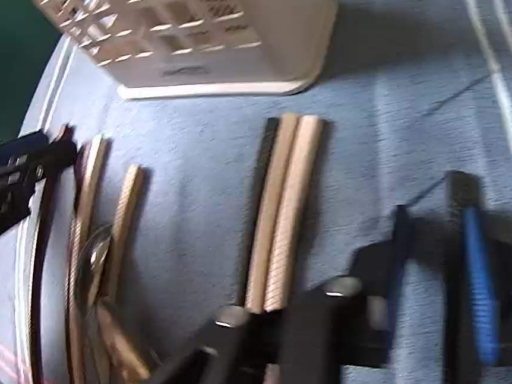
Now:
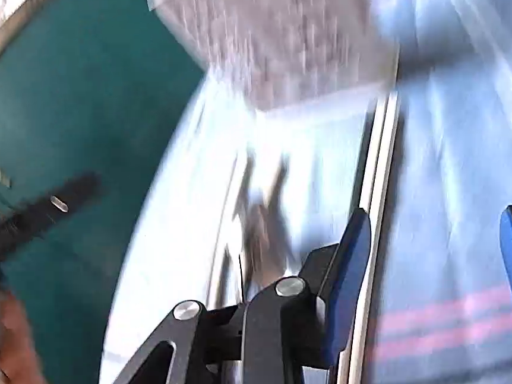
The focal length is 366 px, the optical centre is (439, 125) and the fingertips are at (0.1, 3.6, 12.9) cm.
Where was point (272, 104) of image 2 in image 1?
[140, 83]
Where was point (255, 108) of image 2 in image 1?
[117, 85]
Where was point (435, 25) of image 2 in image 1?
out of view
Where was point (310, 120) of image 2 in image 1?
[188, 112]
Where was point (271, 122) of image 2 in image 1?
[135, 108]
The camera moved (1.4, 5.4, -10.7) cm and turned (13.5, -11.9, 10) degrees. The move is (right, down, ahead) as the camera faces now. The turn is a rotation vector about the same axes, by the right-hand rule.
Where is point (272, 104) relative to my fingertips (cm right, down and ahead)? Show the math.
Match in image 1: (140, 83)
Lens distortion: large, but it mostly cancels out here
Corrected for the turn = (140, 83) rotated by (-13.5, 11.9, -10) degrees = (251, 210)
Parallax in y = 210 - 104 = 106 px
Pixels from centre = 210 - 125 = 85 px
Depth = (focal length · move down - pixels from centre · move ahead) / parallax = (366 · 5.4 - 85 · (-10.7)) / 106 = (1976.4 - (-909.5)) / 106 = 2885.9 / 106 = 27.2 cm
Right of the camera ≈ -13.4 cm
Down from the camera ≈ -1.6 cm
Offset = (right, down, depth) - fingertips = (-13.4, -1.6, 27.2) - (0.1, 3.6, 12.9) = (-13.5, -5.2, 14.3) cm
Would the fingertips close on that exact spot? no
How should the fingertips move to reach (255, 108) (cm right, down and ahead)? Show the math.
Match in image 1: (117, 85)
Lens distortion: large, but it mostly cancels out here
Corrected for the turn = (117, 85) rotated by (-13.5, 11.9, -10) degrees = (233, 215)
Parallax in y = 215 - 108 = 107 px
Pixels from centre = 215 - 125 = 90 px
Depth = (focal length · move down - pixels from centre · move ahead) / parallax = (366 · 5.4 - 90 · (-10.7)) / 107 = (1976.4 - (-963)) / 107 = 2939.4 / 107 = 27.5 cm
Right of the camera ≈ -15.1 cm
Down from the camera ≈ -1.4 cm
Offset = (right, down, depth) - fingertips = (-15.1, -1.4, 27.5) - (0.1, 3.6, 12.9) = (-15.2, -5.0, 14.6) cm
Would the fingertips close on that exact spot? no
